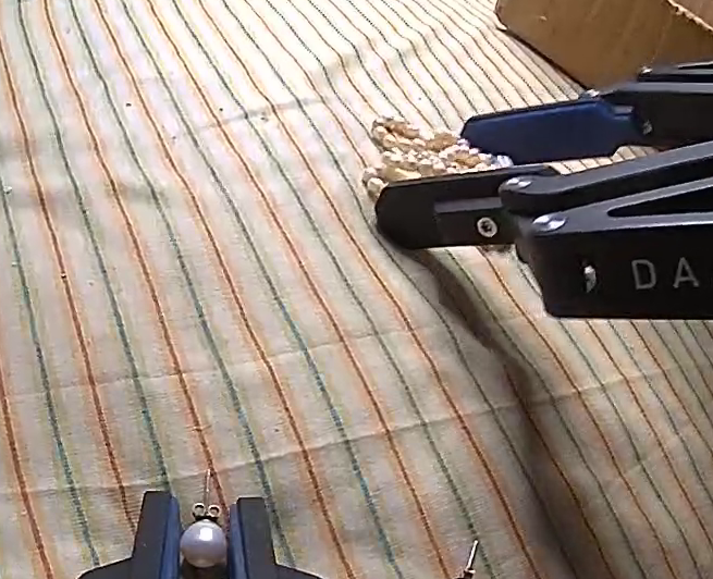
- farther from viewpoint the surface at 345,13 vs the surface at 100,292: The surface at 345,13
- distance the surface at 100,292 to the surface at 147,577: 7.4 cm
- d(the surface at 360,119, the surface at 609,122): 7.8 cm
